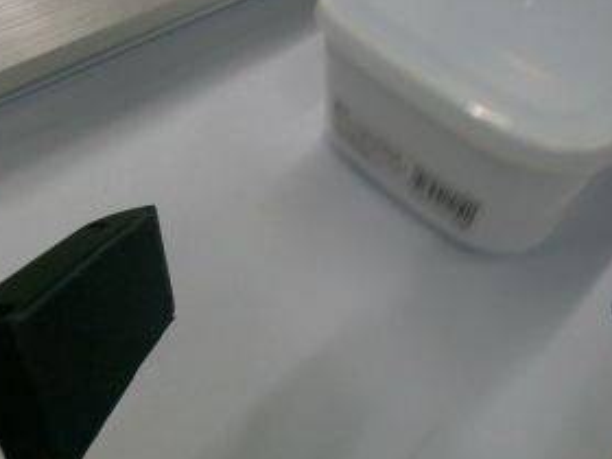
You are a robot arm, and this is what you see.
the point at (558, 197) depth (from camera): 13.9 centimeters
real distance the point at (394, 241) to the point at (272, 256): 4.6 centimeters
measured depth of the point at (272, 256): 17.4 centimeters
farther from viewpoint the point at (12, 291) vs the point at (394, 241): The point at (394, 241)
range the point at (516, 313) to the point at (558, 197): 4.4 centimeters
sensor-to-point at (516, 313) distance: 15.9 centimeters
